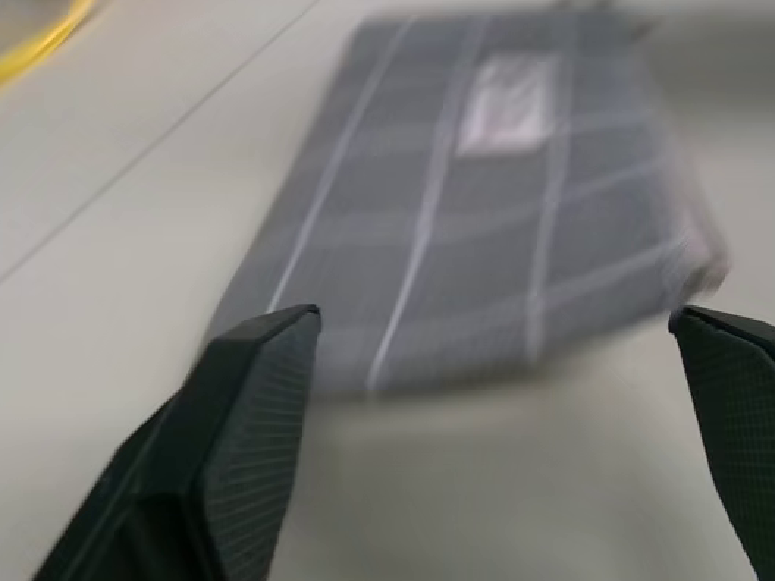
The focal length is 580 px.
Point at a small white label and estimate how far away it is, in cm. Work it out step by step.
Pixel: (510, 104)
Edge pixels: (467, 102), (553, 107)
Apparent span = √((553 - 467)² + (107 - 102)²) = 86 px
True span ≈ 3.4 cm
Distance from the camera = focal length × true span / apparent span = 580 × 3.4 / 86 = 22.9 cm
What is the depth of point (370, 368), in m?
0.14
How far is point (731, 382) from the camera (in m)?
0.08
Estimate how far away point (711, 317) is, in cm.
9.1
